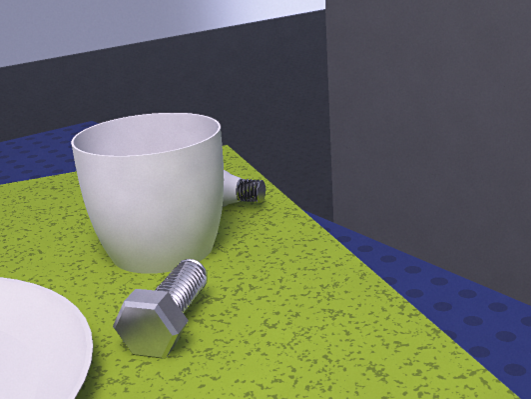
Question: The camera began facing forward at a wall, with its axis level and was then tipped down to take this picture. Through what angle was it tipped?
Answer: 22 degrees

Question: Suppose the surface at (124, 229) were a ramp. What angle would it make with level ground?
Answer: 81 degrees

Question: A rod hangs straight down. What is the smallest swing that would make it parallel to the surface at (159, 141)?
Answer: 1 degree

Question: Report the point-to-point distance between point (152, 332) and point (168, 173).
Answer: 101 mm

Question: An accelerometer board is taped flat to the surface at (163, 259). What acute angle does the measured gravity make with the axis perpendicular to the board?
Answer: 70 degrees

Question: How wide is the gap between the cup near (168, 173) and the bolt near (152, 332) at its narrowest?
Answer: 27 mm

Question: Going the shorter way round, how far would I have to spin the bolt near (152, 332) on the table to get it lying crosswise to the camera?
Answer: 72 degrees

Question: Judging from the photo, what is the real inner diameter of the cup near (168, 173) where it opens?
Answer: 89 mm

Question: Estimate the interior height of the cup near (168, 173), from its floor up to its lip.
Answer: 77 mm

